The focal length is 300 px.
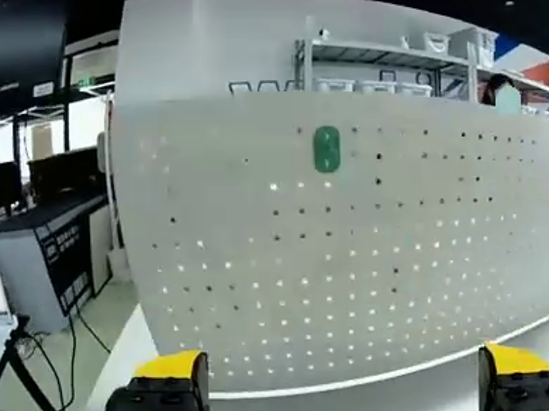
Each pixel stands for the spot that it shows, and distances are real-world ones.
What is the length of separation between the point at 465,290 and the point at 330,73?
2647 mm

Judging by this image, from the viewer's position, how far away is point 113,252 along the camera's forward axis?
2448 millimetres

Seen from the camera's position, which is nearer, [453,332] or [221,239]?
[221,239]

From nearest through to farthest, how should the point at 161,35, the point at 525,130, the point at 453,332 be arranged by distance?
the point at 525,130 < the point at 453,332 < the point at 161,35

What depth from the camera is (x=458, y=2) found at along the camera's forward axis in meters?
2.217

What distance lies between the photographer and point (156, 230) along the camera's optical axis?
0.291m

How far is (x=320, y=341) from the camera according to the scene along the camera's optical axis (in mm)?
327

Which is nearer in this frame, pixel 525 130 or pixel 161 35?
pixel 525 130

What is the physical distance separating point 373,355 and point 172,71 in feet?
9.034

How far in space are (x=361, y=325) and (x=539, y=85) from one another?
371.6 centimetres

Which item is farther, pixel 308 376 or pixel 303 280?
pixel 308 376

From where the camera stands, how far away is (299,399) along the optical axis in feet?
1.111

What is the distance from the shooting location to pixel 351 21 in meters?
2.474

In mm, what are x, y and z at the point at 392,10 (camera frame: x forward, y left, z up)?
(2453, -1099, 2067)

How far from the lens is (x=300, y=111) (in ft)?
0.877

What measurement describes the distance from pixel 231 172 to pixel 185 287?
0.445 feet

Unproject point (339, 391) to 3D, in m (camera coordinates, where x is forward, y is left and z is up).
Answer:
(0.339, -0.076, -0.252)

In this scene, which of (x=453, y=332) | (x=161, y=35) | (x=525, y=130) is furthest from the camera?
(x=161, y=35)

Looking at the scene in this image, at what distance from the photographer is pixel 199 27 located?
2.411m

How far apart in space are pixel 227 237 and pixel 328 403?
252mm

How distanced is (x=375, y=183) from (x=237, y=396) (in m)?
0.331

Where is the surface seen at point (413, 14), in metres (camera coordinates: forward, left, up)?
(2.463, -1.353, 2.084)

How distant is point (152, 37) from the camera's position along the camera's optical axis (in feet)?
7.662
